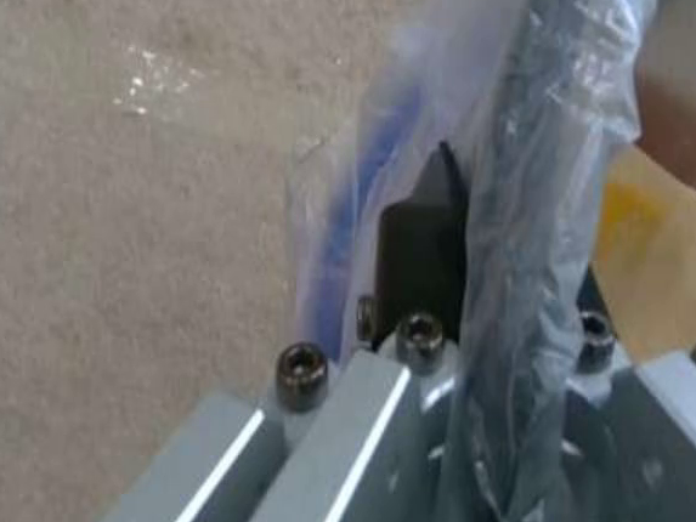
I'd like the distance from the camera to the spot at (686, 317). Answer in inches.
5.1 inches from the camera.

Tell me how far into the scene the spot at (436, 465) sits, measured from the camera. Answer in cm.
It's roughly 9.2 centimeters from the lens.

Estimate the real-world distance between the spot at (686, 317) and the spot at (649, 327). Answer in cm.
My estimate is 0.8 centimeters.

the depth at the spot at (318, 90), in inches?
It's 19.7 inches away.

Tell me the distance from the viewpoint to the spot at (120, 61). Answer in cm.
Maybe 46.6 centimeters.

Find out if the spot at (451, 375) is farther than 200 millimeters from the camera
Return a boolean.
false

